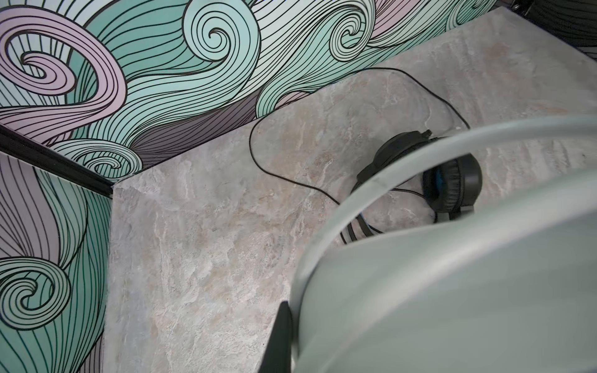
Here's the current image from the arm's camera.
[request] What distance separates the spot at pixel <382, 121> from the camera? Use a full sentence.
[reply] The distance from the camera to the spot at pixel <382, 121> comes out to 476 millimeters.
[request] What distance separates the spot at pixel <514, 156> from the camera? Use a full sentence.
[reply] The distance from the camera to the spot at pixel <514, 156> comes out to 389 millimeters.
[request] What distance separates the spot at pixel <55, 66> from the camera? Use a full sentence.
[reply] The distance from the camera to the spot at pixel <55, 66> comes out to 360 millimeters.
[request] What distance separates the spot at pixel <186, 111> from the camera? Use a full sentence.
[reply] The distance from the camera to the spot at pixel <186, 111> comes out to 502 millimeters.
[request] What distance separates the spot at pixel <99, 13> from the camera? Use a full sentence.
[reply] The distance from the camera to the spot at pixel <99, 13> comes out to 331 millimeters.
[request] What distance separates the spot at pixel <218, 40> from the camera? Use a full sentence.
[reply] The distance from the camera to the spot at pixel <218, 40> comes out to 413 millimeters.
